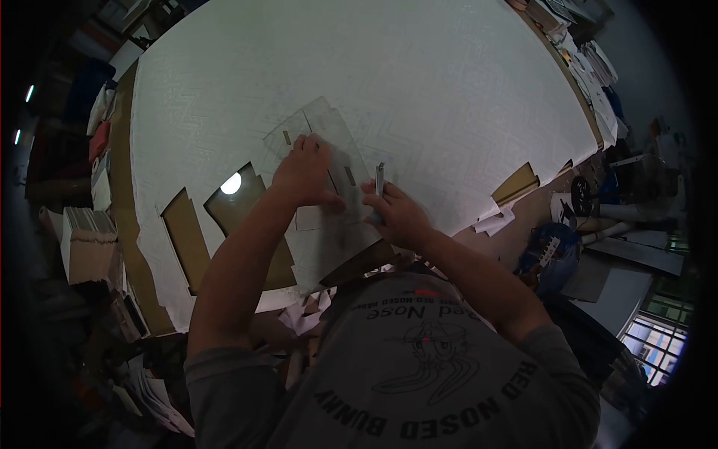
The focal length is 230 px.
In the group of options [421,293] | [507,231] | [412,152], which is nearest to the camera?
[421,293]

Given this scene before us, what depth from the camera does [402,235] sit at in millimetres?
381

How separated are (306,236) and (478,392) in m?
0.395

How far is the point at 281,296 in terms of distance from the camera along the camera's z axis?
1.478ft

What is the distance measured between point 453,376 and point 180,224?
636 mm

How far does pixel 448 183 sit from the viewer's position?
44.1 cm

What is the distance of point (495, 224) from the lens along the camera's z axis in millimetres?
1254

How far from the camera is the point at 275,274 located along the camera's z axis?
444 mm

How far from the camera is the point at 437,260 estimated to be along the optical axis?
370mm

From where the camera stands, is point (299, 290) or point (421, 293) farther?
point (299, 290)

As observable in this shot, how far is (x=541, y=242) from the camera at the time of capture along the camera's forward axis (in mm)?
1236

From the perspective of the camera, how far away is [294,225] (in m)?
0.453

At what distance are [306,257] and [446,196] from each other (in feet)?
1.018

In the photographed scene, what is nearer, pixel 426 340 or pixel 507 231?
pixel 426 340

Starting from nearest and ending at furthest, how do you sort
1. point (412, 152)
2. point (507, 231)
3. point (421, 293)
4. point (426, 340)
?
point (426, 340), point (421, 293), point (412, 152), point (507, 231)

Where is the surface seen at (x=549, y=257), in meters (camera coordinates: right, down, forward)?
(1.323, 0.266, 1.133)

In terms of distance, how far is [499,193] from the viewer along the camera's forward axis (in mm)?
438

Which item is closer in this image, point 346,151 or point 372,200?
point 372,200

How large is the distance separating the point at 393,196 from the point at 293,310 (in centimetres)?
121.2

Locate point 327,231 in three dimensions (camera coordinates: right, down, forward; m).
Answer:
(-0.055, 0.025, 0.449)

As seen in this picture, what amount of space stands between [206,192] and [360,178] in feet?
1.198

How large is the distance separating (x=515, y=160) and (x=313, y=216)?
48.6 centimetres

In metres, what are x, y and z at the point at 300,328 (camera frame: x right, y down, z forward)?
(-0.352, 0.706, 1.332)
